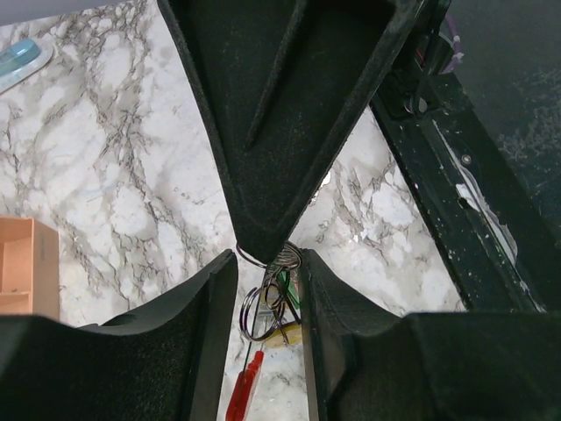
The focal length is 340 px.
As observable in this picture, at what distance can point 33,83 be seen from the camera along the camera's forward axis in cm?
49.3

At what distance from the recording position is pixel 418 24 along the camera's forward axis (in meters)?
0.395

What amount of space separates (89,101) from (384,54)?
1.690 ft

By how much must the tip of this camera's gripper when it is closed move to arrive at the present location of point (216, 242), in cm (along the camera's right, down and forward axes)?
(-7.0, 1.3, 24.4)

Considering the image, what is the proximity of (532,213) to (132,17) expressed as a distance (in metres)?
0.634

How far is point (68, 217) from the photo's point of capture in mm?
409

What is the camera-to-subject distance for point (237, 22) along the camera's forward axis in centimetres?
9.1

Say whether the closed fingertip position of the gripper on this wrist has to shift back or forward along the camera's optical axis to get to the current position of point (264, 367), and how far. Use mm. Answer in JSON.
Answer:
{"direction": "forward", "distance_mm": 191}

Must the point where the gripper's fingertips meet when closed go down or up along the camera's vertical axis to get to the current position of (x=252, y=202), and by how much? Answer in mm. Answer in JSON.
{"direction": "up", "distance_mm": 22}

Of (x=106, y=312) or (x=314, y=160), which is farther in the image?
(x=106, y=312)

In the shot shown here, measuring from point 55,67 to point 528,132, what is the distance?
668 millimetres

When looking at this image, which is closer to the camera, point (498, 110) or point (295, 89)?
point (295, 89)

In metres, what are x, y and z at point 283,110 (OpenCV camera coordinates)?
(0.000, -0.029, 0.094)

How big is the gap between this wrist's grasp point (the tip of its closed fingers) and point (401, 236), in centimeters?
28.0

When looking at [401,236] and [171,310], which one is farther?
[401,236]

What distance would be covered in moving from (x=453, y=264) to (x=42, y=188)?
0.501m

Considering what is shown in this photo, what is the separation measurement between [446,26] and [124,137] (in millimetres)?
495

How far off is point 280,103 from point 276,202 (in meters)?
0.028

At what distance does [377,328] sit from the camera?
0.218 ft

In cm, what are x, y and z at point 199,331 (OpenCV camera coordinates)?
(-2.0, 2.7, 8.0)

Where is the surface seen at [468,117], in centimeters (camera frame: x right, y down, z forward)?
(24.4, -12.8, 45.0)

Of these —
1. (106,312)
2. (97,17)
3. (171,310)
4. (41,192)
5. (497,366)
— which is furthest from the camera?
(97,17)

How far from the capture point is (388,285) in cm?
37.0

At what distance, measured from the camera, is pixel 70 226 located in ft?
1.327

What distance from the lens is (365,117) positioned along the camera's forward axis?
1.496 feet

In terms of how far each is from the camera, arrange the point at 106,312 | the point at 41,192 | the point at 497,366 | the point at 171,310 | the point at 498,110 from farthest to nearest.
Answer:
the point at 498,110
the point at 41,192
the point at 106,312
the point at 171,310
the point at 497,366

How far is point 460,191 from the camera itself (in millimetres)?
412
